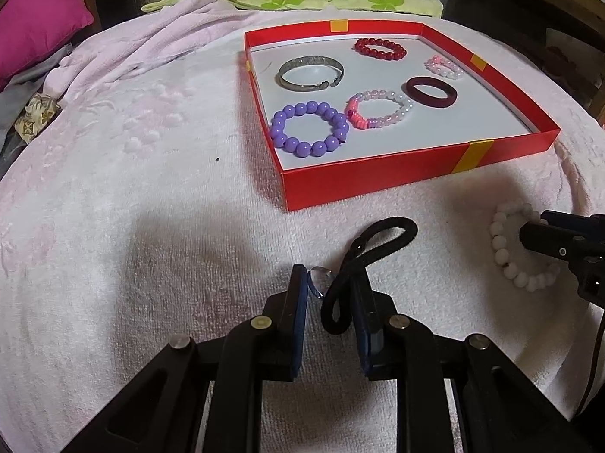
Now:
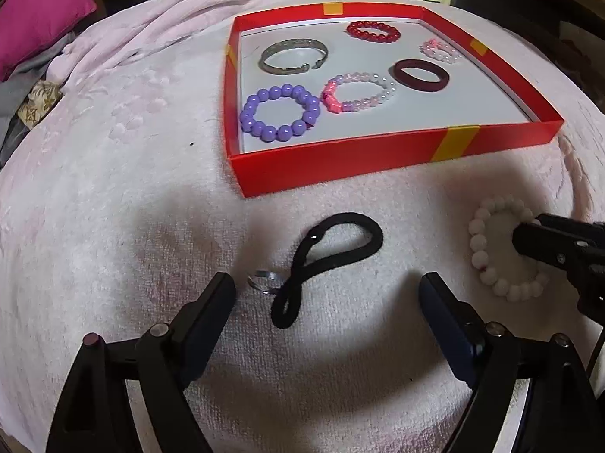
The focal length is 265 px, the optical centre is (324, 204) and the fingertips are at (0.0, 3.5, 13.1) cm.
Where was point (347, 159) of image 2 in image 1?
[382, 173]
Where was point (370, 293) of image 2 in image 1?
[414, 293]
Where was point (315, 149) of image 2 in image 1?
[356, 164]
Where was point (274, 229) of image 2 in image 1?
[320, 241]
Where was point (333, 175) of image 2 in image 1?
[370, 188]
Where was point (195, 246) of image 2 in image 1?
[241, 260]
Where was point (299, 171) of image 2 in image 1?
[339, 185]
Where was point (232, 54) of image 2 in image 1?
[252, 70]
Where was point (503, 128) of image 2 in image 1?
[511, 140]
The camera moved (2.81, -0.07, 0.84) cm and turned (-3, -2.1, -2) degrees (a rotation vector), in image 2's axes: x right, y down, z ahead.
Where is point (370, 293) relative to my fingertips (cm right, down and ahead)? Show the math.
Same point in image 1: (414, 293)
Lens distortion: too large to triangulate
Estimated depth ≈ 11.5 cm
Right of the camera ≈ 2.1 cm
Down from the camera ≈ 4.1 cm
From the fingertips = (right, down, depth) - fingertips = (2.1, 4.1, 11.5) - (0.0, 3.5, 13.1) = (2.1, 0.6, -1.6) cm
If I closed now, would that point be between the fingertips? maybe
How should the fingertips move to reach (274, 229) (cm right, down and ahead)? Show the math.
Same point in image 1: (320, 241)
Lens distortion: small
With the camera's turn undone = (320, 241) rotated by (3, 2.1, 2) degrees = (329, 227)
Parallax in x = 329 - 274 = 55 px
Pixels from centre = 329 - 324 = 5 px
Depth = (focal length * move right - pixels from centre * move ahead) / parallax = (265 * 2.81 - 5 * 0.84) / 55 = (744.65 - 4.2) / 55 = 740.45 / 55 = 13.5 cm
Right of the camera = (x - centre x) * depth / focal length = (274 - 324) * 13.5 / 265 = -2.5 cm
Down from the camera = (y - centre y) * depth / focal length = (229 - 204) * 13.5 / 265 = 1.3 cm
From the fingertips = (right, down, depth) - fingertips = (-2.5, 1.3, 13.5) - (0.0, 3.5, 13.1) = (-2.5, -2.2, 0.4) cm
If I closed now, would that point be between the fingertips? no
